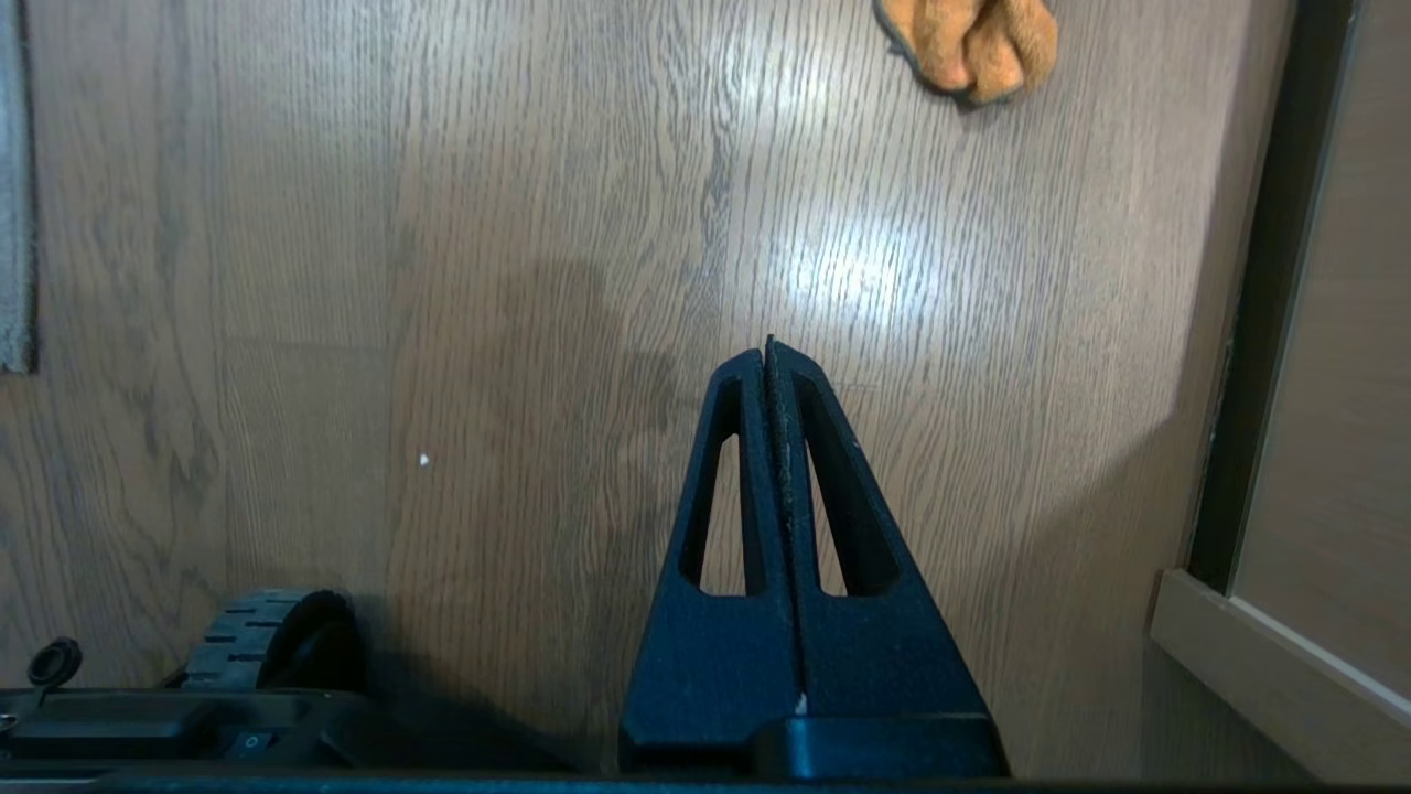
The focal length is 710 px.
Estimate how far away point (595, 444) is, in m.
0.542
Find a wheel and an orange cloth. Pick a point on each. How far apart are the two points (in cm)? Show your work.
Wheel: at (281, 635), depth ≈ 47.0 cm
Orange cloth: at (977, 45), depth ≈ 46.1 cm
Offset in the image plane ≈ 60.6 cm
Depth offset = 47.0 − 46.1 = 0.9 cm
Distance = √(offset in the image plane² + depth offset²) = √(60.6² + 0.9²) = 60.6 cm
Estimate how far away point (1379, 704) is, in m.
0.364
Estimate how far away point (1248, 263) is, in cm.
50.6
